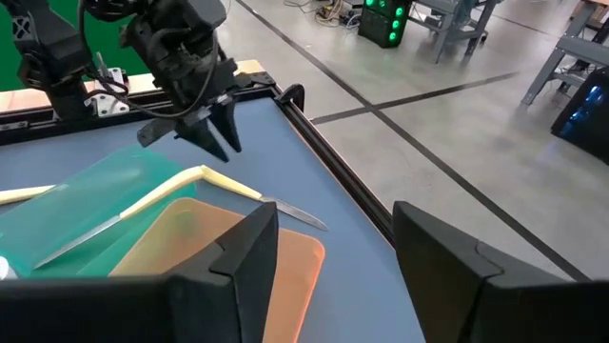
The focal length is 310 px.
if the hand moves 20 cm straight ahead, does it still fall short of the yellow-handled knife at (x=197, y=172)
Yes.
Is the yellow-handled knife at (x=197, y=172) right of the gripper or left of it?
Left.
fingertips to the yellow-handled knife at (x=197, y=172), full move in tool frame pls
Left by 17.1 cm, then down by 11.2 cm, then forward by 33.7 cm.
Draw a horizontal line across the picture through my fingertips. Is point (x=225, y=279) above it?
No.
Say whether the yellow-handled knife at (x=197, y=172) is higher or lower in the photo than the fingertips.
Higher.
